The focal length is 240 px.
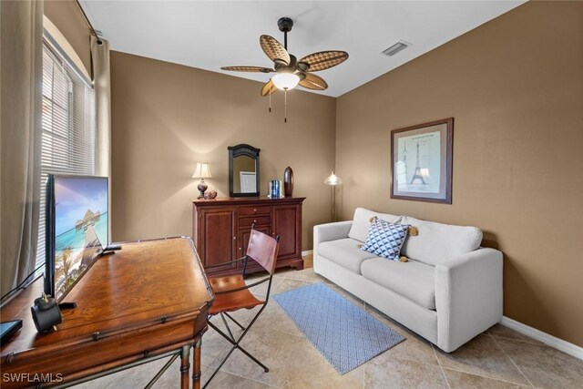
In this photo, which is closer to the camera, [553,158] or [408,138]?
[553,158]

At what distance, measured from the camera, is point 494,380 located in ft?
5.44

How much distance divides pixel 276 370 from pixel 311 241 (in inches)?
109

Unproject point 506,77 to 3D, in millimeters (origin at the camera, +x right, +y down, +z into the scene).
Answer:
(2039, -1104, 2291)

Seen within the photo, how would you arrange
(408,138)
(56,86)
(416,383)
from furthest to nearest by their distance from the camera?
(408,138)
(56,86)
(416,383)

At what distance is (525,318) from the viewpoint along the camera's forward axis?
219cm

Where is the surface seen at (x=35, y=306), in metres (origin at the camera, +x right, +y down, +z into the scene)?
(-0.86, 0.37, 0.81)

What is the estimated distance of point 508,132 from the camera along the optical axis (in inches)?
90.2

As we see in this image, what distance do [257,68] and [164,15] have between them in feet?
3.41

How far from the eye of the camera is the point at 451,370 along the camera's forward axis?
5.74ft

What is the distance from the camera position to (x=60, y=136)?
1980 mm

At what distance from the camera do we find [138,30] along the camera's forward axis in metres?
2.58

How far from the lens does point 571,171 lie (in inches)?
76.3

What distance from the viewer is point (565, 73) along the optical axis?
1960 mm

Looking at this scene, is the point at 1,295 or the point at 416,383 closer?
the point at 1,295

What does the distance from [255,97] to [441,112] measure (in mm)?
2594

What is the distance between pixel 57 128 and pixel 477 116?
3.87 metres

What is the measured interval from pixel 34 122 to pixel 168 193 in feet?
6.71

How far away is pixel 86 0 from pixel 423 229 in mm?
3932

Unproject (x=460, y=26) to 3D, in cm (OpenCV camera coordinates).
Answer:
(173, -172, 248)

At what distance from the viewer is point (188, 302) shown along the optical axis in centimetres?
102

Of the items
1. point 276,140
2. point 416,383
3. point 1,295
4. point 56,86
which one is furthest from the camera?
point 276,140

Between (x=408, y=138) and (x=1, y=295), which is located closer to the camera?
(x=1, y=295)
